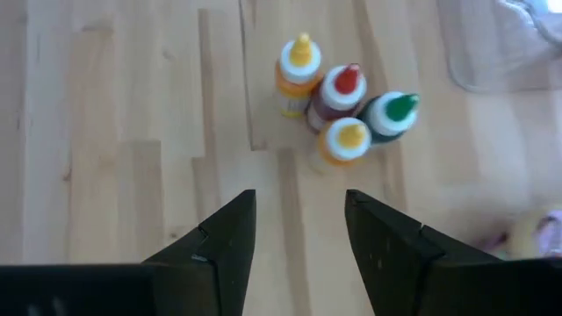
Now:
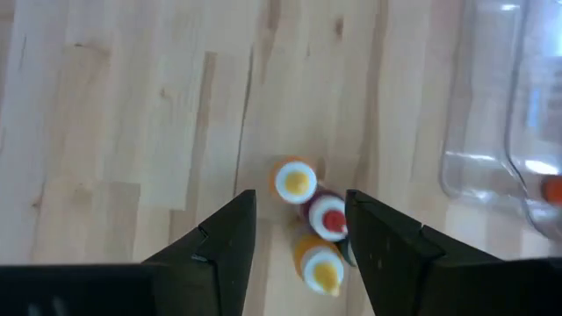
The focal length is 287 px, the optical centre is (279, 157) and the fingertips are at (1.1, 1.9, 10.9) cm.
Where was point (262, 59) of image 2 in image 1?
[250, 3]
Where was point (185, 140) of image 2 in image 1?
[194, 89]
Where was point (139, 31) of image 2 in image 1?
[136, 6]
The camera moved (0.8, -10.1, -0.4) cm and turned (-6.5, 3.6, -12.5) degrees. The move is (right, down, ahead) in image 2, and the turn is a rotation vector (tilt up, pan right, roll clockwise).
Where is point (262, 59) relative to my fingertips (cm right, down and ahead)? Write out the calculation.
Same point in image 1: (250, 3)
Lens distortion: small
Without the rotation = (250, 3) rotated by (6.5, -3.6, 12.5) degrees = (270, -48)
Disparity in y = -48 − 59 = -107 px
Pixels from centre = -48 − 157 = -205 px
Depth = (focal length × move down − pixels from centre × move ahead) ÷ disparity = (287 × (-10.1) − (-205) × (-0.4)) ÷ (-107) = (-2898.7 − 82) ÷ (-107) = -2980.7 ÷ (-107) = 27.9 cm
Right of the camera = (x − centre x) × depth ÷ focal length = (262 − 279) × 27.9 ÷ 287 = -1.7 cm
Down from the camera = (y − centre y) × depth ÷ focal length = (59 − 157) × 27.9 ÷ 287 = -9.5 cm
From the fingertips = (right, down, depth) − fingertips = (-1.7, -9.5, 27.9) − (1.1, 1.9, 10.9) = (-2.8, -11.4, 17.0) cm
If I closed now, would that point be between the fingertips? no
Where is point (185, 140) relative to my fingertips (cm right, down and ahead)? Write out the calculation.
Same point in image 1: (194, 89)
Lens distortion: small
Without the rotation = (194, 89) rotated by (6.5, -3.6, 12.5) degrees = (192, 32)
Disparity in y = 32 − 140 = -108 px
Pixels from centre = 32 − 157 = -125 px
Depth = (focal length × move down − pixels from centre × move ahead) ÷ disparity = (287 × (-10.1) − (-125) × (-0.4)) ÷ (-108) = (-2898.7 − 50) ÷ (-108) = -2948.7 ÷ (-108) = 27.3 cm
Right of the camera = (x − centre x) × depth ÷ focal length = (185 − 279) × 27.3 ÷ 287 = -8.9 cm
Down from the camera = (y − centre y) × depth ÷ focal length = (140 − 157) × 27.3 ÷ 287 = -1.6 cm
From the fingertips = (right, down, depth) − fingertips = (-8.9, -1.6, 27.3) − (1.1, 1.9, 10.9) = (-10.0, -3.5, 16.4) cm
If I closed now, would that point be between the fingertips? no
